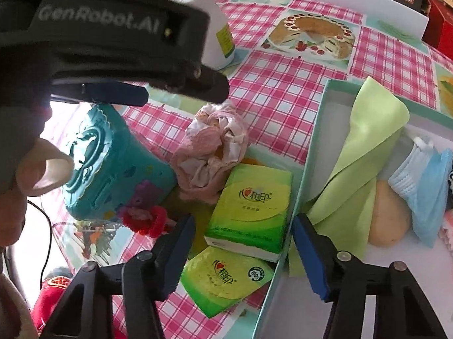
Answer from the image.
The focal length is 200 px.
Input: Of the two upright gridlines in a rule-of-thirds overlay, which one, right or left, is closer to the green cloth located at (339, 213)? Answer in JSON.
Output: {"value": "right"}
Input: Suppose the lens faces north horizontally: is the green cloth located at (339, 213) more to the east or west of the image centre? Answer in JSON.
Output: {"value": "east"}
